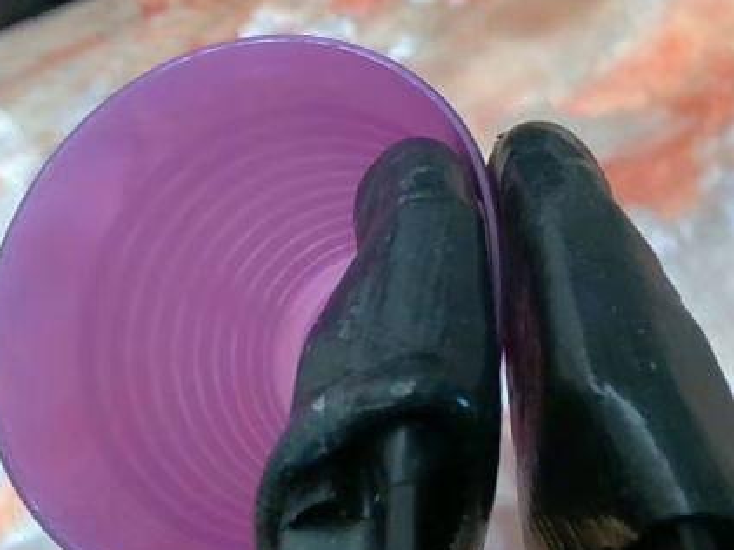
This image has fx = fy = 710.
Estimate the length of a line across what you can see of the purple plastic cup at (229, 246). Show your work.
Physical span ≈ 7.7 cm
Edges: (59, 543), (346, 43)
Span in pixels = sqrt((346 - 59)^2 + (543 - 43)^2) = 577 px
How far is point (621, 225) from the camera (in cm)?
7.2
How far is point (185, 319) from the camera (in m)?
0.133
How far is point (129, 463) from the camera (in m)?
0.109
